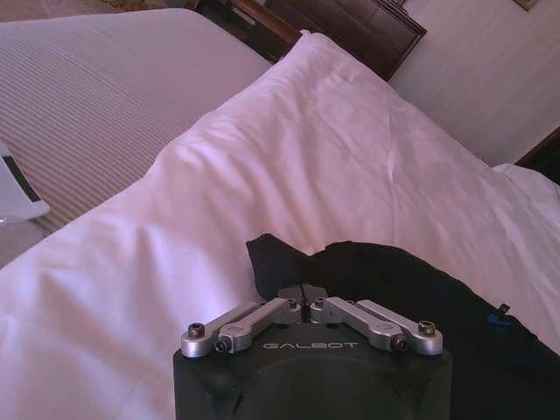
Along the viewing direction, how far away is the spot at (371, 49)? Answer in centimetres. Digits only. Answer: 265.1
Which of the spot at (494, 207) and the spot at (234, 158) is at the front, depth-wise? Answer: spot at (234, 158)
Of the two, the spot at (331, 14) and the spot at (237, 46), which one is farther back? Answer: spot at (331, 14)
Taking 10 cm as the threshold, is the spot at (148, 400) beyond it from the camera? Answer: Yes.
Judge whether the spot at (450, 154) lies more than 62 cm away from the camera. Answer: Yes.
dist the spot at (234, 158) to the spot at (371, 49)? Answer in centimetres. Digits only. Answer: 264.9
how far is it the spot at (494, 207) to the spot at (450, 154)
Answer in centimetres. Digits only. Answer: 20.9
